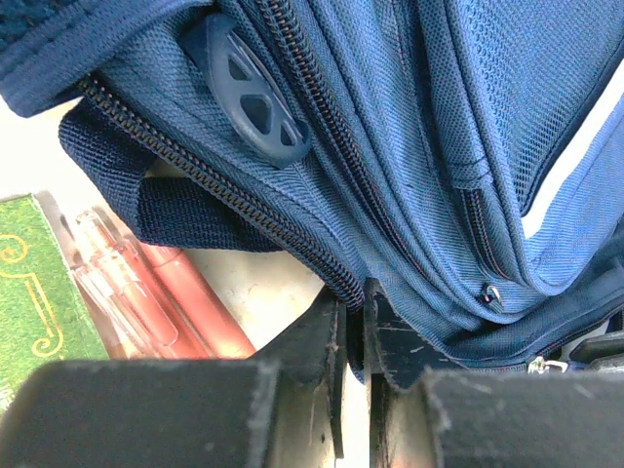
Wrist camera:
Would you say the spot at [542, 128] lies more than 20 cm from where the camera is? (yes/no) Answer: No
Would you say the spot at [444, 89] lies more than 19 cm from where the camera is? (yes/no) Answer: No
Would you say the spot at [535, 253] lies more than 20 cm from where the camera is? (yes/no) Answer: No
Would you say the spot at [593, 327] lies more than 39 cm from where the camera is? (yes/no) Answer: No
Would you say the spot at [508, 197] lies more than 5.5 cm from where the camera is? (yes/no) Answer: Yes
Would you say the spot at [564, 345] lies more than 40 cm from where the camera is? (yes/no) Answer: No
